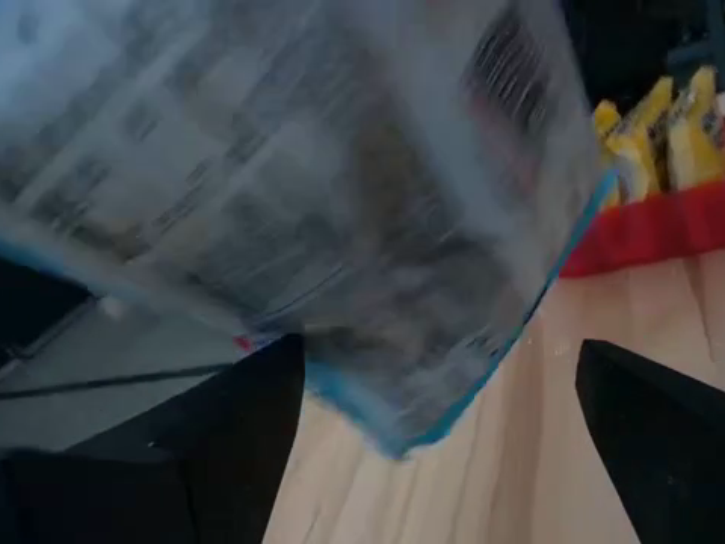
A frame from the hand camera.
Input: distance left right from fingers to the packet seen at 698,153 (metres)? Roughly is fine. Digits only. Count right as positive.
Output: 0.23
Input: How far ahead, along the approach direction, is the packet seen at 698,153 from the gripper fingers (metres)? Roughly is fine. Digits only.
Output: 0.31
